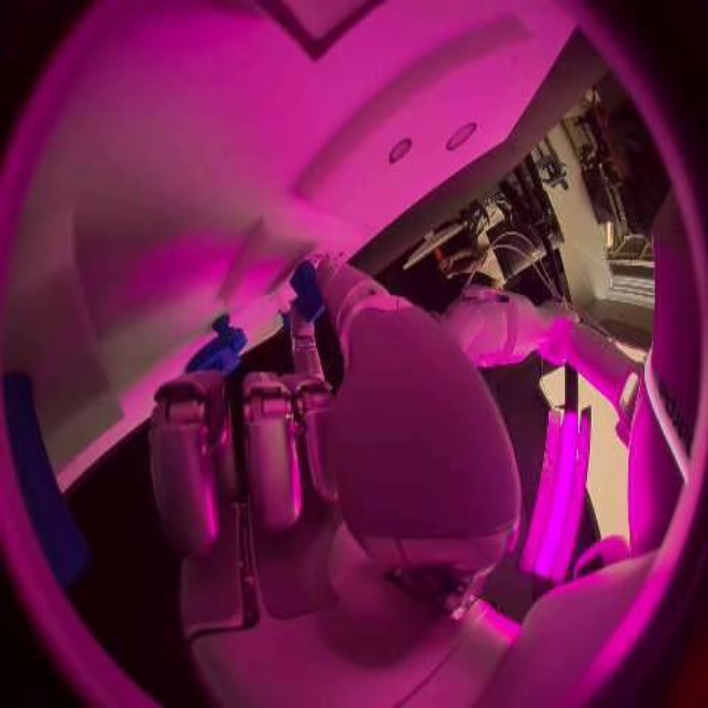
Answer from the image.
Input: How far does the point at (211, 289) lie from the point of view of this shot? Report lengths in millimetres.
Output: From the viewpoint of this photo, the point at (211, 289) is 86 millimeters away.
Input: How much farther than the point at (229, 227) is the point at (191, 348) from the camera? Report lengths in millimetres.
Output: The range offset of the point at (191, 348) beyond the point at (229, 227) is 57 millimeters.
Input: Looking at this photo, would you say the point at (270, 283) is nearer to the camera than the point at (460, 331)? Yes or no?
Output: yes
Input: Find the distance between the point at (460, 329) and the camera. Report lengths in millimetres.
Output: By my estimate, the point at (460, 329) is 224 millimeters from the camera.
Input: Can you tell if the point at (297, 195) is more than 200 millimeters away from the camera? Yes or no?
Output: no
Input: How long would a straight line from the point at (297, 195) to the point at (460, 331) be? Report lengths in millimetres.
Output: In the real scene, the point at (297, 195) and the point at (460, 331) are separated by 223 millimeters, point to point.
